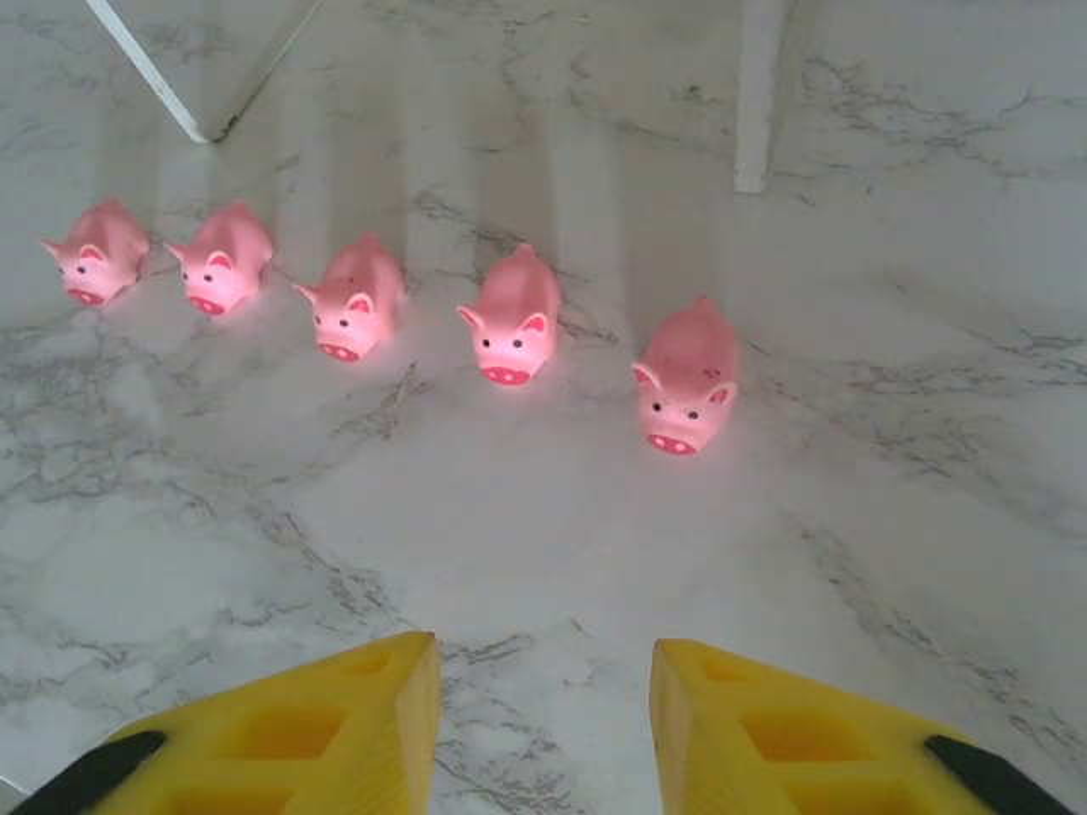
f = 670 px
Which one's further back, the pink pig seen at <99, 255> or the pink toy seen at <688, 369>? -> pink pig
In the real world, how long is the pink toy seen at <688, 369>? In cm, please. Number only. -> 4.7
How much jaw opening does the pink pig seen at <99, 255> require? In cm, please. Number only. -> 4.0
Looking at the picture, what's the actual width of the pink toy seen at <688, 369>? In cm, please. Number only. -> 3.2
